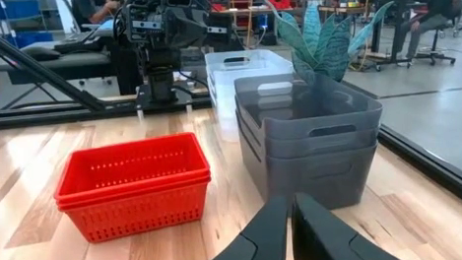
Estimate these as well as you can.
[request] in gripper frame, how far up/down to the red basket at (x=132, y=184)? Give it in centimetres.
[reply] 8.9 centimetres down.
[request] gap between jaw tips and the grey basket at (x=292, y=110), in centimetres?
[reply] 43.6 centimetres.
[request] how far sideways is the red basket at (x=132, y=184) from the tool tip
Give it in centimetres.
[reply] 13.8 centimetres left.
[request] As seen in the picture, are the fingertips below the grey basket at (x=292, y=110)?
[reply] Yes.
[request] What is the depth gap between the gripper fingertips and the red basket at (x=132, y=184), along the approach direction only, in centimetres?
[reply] 19.8 centimetres.
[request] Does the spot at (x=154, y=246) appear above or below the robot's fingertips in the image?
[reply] Below.
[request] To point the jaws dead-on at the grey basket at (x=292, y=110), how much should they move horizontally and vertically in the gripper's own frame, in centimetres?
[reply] 4.7 centimetres right / 6.5 centimetres down.
